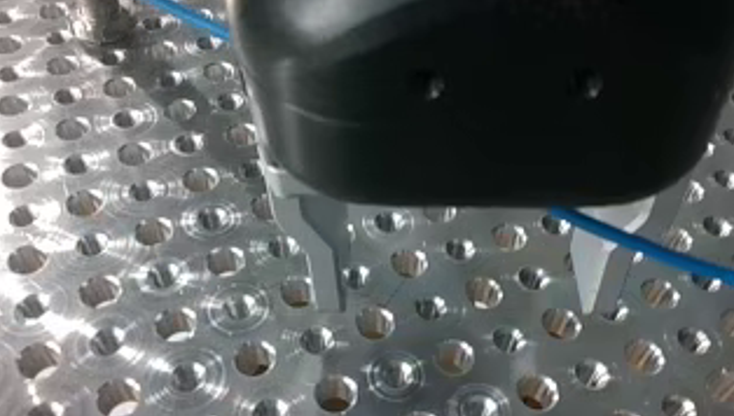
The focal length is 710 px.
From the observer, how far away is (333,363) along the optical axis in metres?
0.158

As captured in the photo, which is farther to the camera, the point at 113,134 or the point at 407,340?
the point at 113,134

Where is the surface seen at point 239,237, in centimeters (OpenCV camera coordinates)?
(-3.2, 0.7, 18.1)

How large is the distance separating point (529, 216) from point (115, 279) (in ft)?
0.345

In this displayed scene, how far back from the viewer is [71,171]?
19.3 cm

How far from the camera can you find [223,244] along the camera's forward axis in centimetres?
17.9

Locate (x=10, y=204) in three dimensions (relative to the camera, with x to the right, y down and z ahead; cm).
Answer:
(-8.9, -0.1, 18.5)

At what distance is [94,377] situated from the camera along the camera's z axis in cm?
15.4

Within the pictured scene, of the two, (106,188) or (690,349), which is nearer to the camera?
(690,349)

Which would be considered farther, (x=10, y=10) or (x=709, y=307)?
(x=10, y=10)

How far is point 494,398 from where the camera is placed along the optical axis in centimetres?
15.3

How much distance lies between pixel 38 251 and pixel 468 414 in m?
0.109

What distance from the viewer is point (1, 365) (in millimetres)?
155

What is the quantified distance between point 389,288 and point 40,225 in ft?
0.285

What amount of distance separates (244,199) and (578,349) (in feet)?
0.304

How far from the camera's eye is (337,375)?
15.6 centimetres

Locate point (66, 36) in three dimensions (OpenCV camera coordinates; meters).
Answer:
(-0.092, -0.052, 0.230)

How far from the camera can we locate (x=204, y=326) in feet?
0.535

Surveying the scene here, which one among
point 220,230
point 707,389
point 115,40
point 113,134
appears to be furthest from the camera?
point 115,40

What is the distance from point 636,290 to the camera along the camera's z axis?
17.4cm

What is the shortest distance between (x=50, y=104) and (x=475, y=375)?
14.2 centimetres

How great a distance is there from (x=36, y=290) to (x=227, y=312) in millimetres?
44

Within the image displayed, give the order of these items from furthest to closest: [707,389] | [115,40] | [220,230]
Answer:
[115,40]
[220,230]
[707,389]
